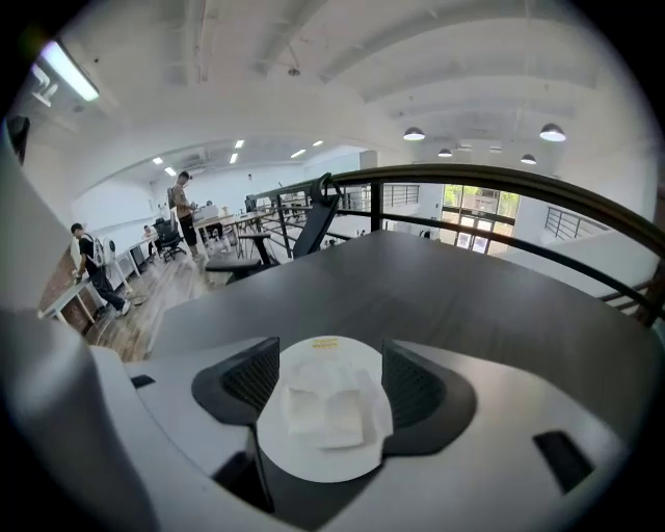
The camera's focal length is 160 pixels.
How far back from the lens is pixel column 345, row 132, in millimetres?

The camera is 3535 mm from pixel column 345, row 132.

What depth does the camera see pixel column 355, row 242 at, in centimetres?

Close to 50.2 cm.

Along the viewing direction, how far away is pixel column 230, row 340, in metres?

Approximately 0.195 m.

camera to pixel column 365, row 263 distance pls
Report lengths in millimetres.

Roughly 372 mm.

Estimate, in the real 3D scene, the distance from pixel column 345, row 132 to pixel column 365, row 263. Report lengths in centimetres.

Roughly 483.7 cm.

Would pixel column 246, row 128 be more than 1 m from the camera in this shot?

Yep

